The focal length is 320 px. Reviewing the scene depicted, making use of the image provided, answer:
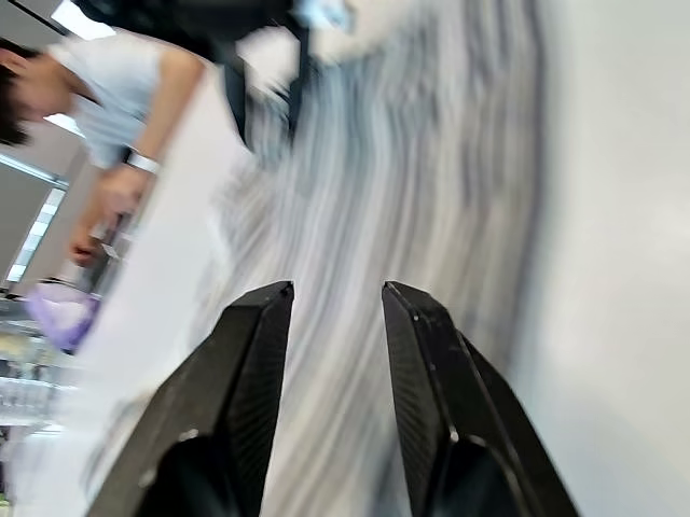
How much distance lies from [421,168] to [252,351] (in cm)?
14.3

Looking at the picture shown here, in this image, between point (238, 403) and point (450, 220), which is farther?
point (450, 220)

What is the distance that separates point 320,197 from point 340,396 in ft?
0.462

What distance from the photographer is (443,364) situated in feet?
0.202

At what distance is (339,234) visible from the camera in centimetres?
20.1

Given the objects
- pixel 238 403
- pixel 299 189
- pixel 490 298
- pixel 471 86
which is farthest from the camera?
pixel 299 189

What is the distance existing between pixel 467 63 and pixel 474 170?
0.078 meters

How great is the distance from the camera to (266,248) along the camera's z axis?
0.857ft

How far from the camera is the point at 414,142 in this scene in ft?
0.609

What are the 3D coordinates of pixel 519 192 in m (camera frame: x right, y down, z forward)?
(0.068, -0.034, 0.131)

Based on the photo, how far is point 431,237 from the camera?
0.151 metres

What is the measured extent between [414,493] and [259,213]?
0.268m

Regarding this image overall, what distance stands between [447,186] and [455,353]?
0.112 metres

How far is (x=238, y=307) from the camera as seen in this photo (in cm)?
7.5

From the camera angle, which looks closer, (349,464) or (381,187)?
(349,464)

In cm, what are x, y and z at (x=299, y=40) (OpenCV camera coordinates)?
(-3.6, -17.4, 24.1)

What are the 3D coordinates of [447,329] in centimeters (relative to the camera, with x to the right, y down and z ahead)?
(2.1, 1.1, 6.9)

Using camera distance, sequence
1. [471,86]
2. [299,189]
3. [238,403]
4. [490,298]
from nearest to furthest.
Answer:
[238,403] < [490,298] < [471,86] < [299,189]

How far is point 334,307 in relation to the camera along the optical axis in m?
0.177

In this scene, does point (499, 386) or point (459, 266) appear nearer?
point (499, 386)

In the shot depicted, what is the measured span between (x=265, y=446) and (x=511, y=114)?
0.162 m

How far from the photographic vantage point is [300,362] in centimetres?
17.7

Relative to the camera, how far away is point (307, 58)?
25.0cm
